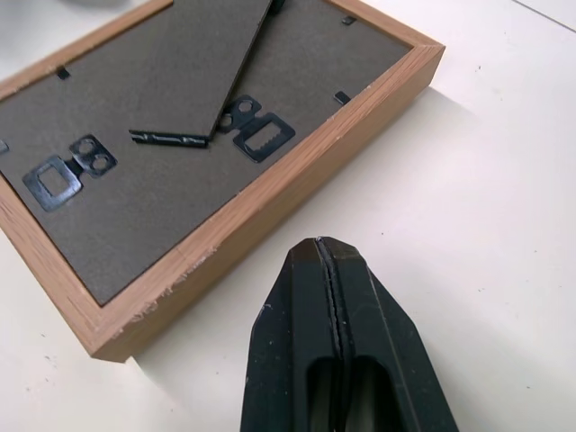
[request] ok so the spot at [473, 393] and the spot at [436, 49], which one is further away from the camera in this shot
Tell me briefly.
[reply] the spot at [436, 49]
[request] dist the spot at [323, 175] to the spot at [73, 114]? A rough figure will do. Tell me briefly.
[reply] 10 centimetres
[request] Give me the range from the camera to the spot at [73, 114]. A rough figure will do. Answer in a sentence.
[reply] That's 14 centimetres.
